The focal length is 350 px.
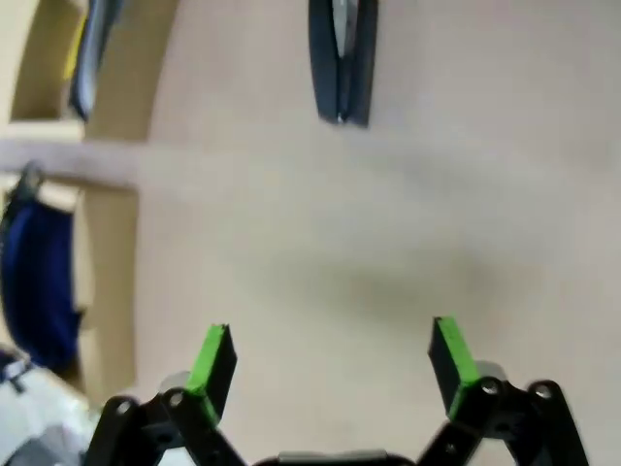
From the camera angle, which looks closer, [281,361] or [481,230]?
[481,230]

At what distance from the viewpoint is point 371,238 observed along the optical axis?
11.01 inches

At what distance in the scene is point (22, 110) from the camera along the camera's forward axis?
1.039ft

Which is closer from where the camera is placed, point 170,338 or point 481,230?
point 481,230

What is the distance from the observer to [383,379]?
11.46 inches

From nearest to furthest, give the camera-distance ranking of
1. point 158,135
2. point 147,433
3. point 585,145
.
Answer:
point 147,433
point 585,145
point 158,135

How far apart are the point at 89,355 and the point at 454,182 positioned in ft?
1.244

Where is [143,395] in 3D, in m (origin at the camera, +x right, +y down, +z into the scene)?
(-0.215, 0.200, 0.387)

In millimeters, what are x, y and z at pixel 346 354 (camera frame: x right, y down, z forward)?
(32, 101, 298)

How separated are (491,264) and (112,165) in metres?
0.396

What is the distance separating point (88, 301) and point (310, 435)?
0.258 m

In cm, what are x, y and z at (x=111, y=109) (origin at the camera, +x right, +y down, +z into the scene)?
(-18.4, -12.0, 27.4)

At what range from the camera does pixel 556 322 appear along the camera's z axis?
241mm

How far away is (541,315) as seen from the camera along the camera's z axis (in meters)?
0.244

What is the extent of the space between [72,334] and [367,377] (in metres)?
0.358

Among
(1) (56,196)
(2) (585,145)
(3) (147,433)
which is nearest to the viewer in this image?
(3) (147,433)

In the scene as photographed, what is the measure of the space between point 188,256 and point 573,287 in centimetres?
35.3

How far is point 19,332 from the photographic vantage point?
0.297 m

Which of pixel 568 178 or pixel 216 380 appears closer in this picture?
pixel 216 380

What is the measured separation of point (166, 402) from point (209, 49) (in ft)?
1.039

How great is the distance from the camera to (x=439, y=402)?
279 mm

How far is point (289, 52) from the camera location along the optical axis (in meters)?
0.278

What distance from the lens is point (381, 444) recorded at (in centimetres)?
30.0
